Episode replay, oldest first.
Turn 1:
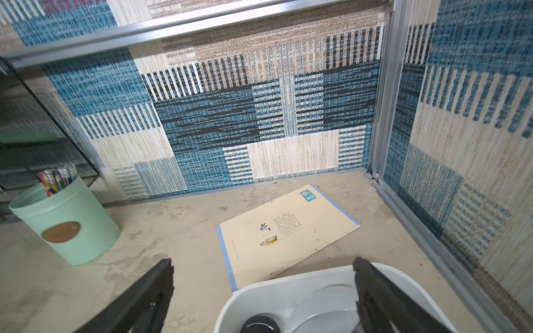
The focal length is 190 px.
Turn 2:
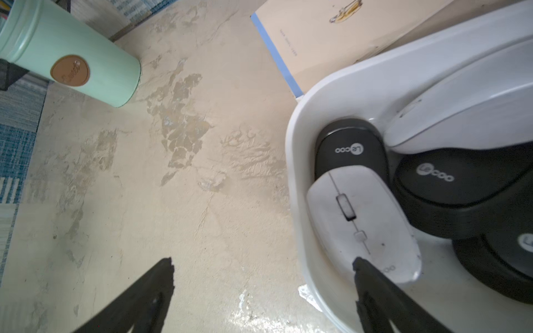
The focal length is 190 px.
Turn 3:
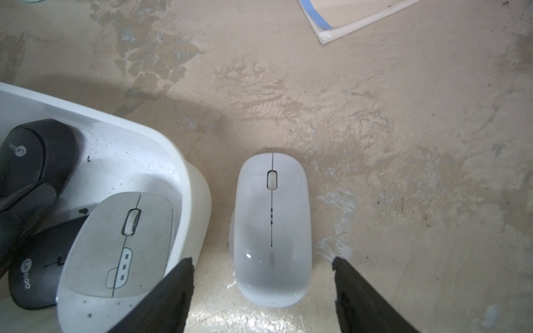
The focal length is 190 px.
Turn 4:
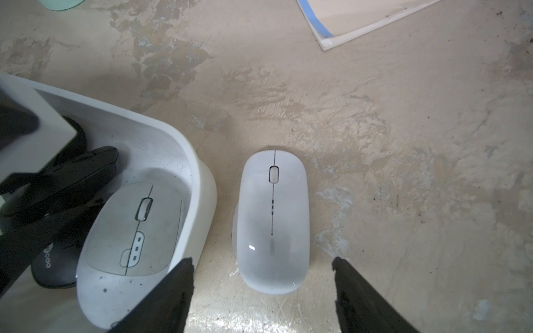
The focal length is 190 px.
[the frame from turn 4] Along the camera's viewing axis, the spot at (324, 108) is 0.190 metres out.
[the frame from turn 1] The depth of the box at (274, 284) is 0.255 metres.
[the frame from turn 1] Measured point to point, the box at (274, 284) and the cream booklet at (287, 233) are 0.139 metres apart.
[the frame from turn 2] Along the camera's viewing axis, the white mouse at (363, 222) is 0.126 metres out.
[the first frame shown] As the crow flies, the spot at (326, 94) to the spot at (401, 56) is 0.161 metres.
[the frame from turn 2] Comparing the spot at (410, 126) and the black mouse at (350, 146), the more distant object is the black mouse at (350, 146).
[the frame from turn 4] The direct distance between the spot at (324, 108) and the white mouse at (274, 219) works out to 0.117 metres.
